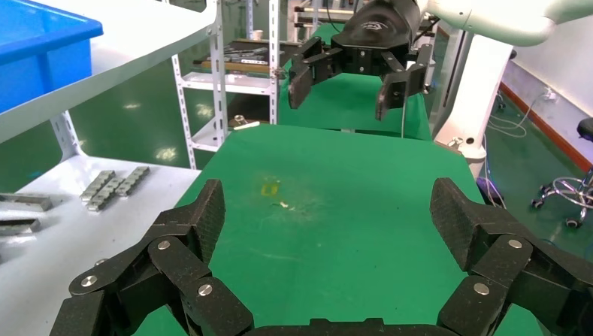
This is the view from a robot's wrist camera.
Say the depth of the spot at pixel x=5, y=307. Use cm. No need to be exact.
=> Approximately 53 cm.
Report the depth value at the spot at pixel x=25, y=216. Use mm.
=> Approximately 688 mm.
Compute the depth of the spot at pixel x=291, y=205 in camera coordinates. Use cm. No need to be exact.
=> Approximately 63 cm.
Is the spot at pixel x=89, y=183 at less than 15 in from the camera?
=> No.
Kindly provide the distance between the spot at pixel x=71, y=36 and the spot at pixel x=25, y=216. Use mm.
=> Approximately 542 mm.
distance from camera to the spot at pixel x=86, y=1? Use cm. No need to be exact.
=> Approximately 58 cm.
